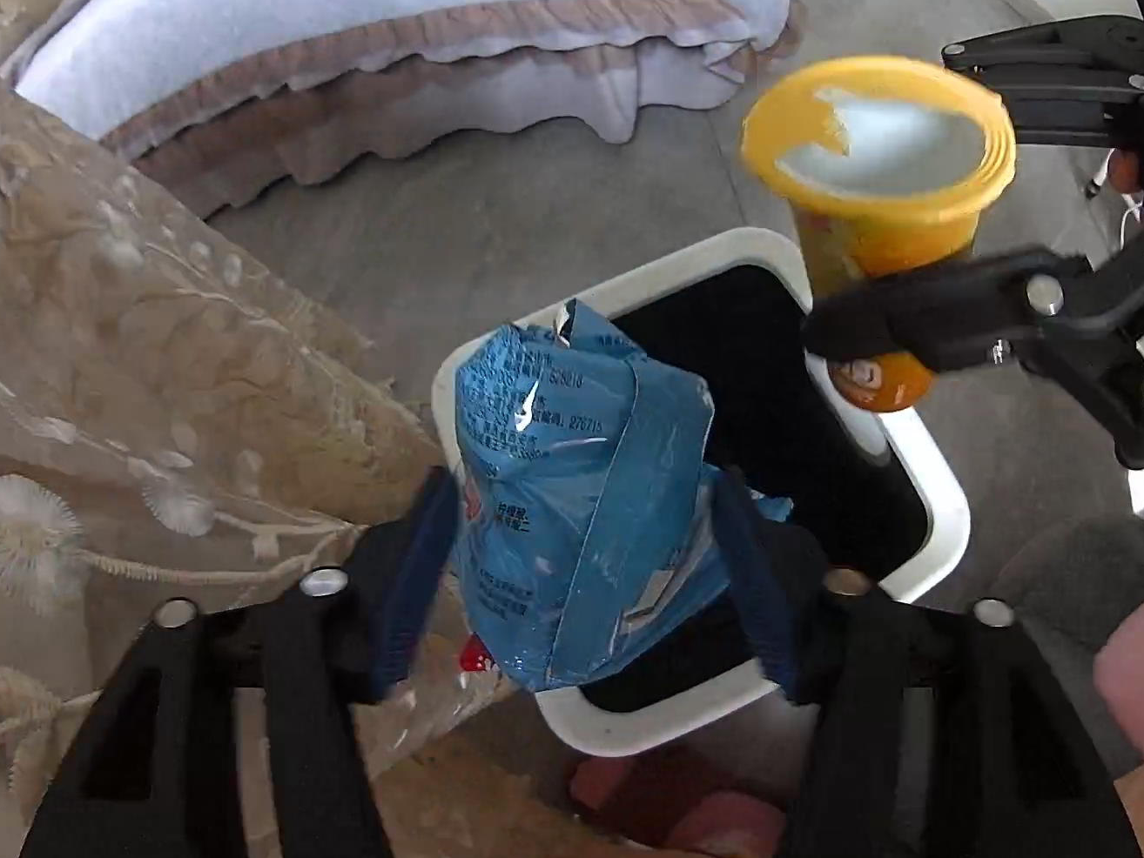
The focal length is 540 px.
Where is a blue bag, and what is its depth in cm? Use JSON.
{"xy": [584, 548], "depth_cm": 9.7}
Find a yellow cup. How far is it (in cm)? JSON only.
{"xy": [889, 155], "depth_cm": 8.4}
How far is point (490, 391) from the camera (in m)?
0.099
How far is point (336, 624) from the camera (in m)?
0.067
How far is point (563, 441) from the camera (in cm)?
9.7
